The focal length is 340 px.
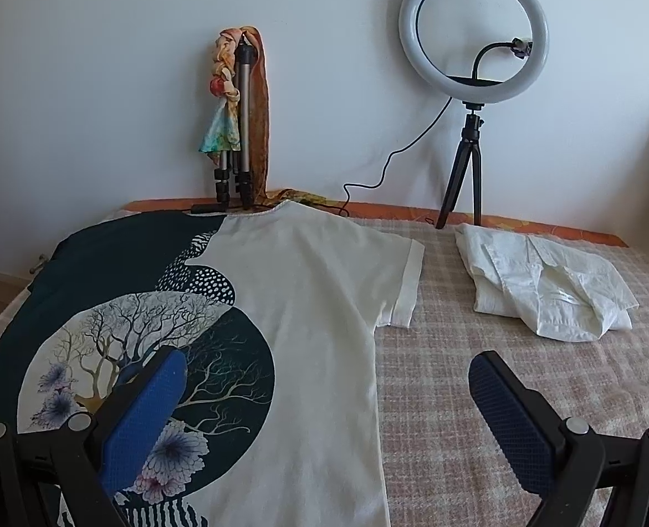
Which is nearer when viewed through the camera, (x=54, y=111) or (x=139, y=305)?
(x=139, y=305)

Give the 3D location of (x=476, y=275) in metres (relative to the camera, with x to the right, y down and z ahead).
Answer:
(0.189, 0.015, 0.397)

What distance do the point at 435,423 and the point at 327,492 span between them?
111 mm

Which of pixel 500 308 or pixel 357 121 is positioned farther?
pixel 357 121

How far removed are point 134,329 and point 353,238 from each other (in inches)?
13.09

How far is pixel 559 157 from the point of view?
560 millimetres

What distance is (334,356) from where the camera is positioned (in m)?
0.330

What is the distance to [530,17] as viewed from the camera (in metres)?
0.351

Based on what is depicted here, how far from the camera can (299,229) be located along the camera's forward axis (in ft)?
1.752

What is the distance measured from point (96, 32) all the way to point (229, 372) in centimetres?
71.4

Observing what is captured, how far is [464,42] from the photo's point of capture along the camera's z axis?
47.1 cm

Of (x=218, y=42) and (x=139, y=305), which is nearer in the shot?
(x=139, y=305)

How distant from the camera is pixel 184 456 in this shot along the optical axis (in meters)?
0.226

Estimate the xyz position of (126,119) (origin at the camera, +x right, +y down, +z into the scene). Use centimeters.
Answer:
(-41.2, -29.6, 58.2)

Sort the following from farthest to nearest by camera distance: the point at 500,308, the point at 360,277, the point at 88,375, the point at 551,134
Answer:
the point at 551,134
the point at 360,277
the point at 500,308
the point at 88,375

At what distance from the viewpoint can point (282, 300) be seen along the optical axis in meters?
0.394

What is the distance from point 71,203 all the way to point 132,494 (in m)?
0.788

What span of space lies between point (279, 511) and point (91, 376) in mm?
231

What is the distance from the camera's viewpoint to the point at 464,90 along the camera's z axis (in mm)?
472

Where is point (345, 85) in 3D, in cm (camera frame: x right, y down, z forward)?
(3.5, -30.7, 53.8)

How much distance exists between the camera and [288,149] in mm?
610

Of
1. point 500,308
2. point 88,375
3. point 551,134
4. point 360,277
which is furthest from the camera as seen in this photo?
point 551,134

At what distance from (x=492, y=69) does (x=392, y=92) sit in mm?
192
